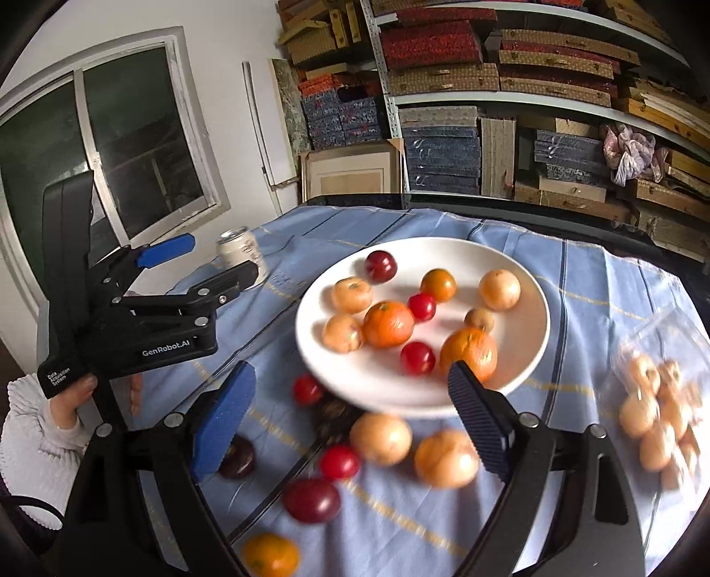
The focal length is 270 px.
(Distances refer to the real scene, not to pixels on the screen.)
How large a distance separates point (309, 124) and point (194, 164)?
0.772 metres

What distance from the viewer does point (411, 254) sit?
35.9cm

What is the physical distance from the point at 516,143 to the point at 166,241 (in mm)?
1367

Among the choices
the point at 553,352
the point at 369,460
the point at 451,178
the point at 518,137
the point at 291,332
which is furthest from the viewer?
the point at 451,178

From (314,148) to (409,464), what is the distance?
1.836 m

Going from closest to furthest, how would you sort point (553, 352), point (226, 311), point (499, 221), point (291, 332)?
point (553, 352) < point (291, 332) < point (226, 311) < point (499, 221)

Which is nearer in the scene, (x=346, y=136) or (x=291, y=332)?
(x=291, y=332)

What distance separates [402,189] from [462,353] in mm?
1284

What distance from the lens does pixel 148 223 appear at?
1063 millimetres

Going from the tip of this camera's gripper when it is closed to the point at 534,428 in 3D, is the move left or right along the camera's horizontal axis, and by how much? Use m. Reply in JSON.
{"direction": "right", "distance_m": 0.055}

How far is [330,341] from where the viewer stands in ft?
0.833

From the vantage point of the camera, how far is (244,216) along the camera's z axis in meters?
1.427

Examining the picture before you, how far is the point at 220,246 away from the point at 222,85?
4.352ft

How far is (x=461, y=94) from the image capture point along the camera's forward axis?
35.87 inches

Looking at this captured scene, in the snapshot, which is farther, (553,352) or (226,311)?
(226,311)

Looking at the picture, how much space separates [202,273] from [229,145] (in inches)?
42.77

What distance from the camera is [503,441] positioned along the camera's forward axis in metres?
0.063

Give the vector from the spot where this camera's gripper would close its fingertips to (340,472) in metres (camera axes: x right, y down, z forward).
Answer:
(-0.009, 0.088, 0.030)

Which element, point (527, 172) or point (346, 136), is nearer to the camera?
point (527, 172)

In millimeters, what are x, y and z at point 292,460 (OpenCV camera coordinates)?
(-47, 137, 188)

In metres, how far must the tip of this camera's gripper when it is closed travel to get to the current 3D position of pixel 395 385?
0.109

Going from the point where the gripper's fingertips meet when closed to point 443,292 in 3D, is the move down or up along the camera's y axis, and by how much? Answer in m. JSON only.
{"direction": "up", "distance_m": 0.036}

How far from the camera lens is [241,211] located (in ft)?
4.609

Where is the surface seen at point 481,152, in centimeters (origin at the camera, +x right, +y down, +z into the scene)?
(62.2, -66.3, 106.8)

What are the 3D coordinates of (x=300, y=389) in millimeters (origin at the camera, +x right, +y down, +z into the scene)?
(-43, 82, 217)

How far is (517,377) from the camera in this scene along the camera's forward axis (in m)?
0.169

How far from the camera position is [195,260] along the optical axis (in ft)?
3.980
